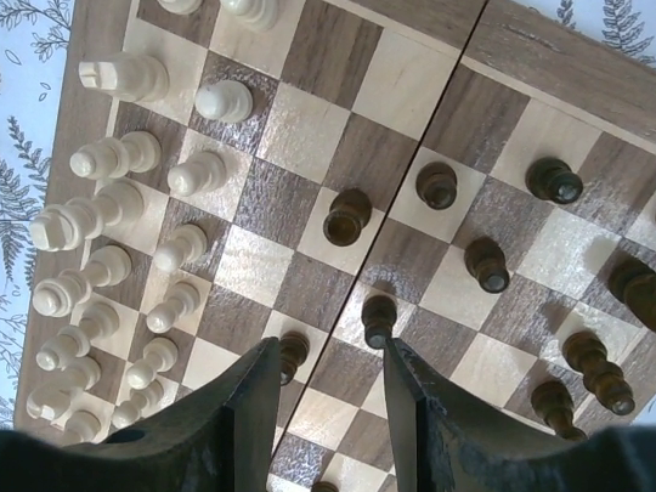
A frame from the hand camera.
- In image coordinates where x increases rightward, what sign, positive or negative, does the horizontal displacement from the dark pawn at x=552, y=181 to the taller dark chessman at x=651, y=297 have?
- positive
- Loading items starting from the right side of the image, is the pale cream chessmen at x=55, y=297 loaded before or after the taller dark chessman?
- after
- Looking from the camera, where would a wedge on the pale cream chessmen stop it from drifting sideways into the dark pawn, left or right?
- right
